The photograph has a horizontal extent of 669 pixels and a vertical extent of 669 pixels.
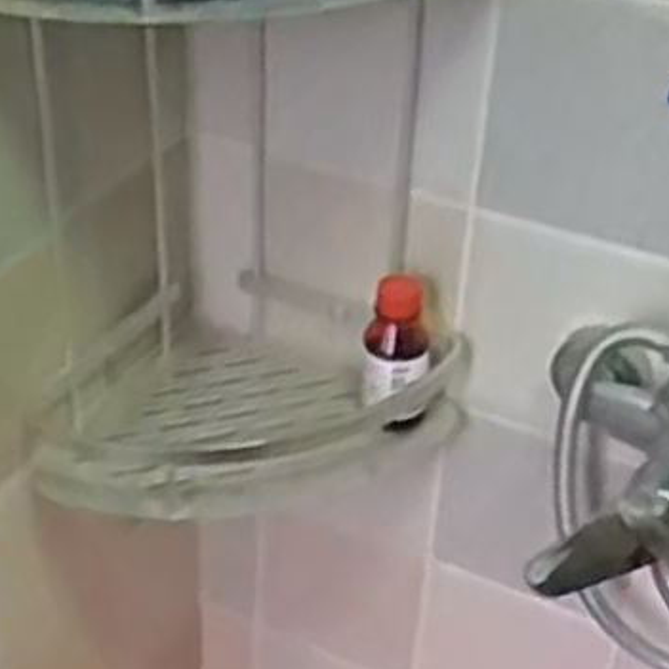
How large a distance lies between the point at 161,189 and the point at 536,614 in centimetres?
41.5

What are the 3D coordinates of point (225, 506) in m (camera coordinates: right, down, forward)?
(-0.068, 0.107, 0.835)

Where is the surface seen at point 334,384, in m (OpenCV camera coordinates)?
(0.000, 0.035, 0.941)

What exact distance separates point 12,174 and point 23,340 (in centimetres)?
10.1

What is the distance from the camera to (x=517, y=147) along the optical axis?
0.816 metres

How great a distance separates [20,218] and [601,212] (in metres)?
0.340

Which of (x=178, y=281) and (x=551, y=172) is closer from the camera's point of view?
(x=551, y=172)

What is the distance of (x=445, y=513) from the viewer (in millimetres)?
982

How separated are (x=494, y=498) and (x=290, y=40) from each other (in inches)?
13.75

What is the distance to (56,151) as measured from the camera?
0.775 metres

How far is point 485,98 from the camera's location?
2.649 feet

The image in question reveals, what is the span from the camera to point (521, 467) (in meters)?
0.941

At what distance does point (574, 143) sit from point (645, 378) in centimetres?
14.6

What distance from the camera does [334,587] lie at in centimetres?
109.0

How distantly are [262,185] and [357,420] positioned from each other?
0.555ft

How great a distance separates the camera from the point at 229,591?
1131 mm

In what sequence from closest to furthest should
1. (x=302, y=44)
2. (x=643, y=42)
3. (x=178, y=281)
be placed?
(x=643, y=42) < (x=302, y=44) < (x=178, y=281)

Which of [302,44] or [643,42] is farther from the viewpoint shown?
[302,44]

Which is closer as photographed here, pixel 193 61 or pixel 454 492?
pixel 193 61

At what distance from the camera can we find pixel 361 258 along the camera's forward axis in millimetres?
896

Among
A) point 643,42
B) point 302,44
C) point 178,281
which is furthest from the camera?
point 178,281

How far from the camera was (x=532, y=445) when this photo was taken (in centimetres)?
91.7

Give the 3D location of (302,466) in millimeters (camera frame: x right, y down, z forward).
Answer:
(-21, 83, 849)
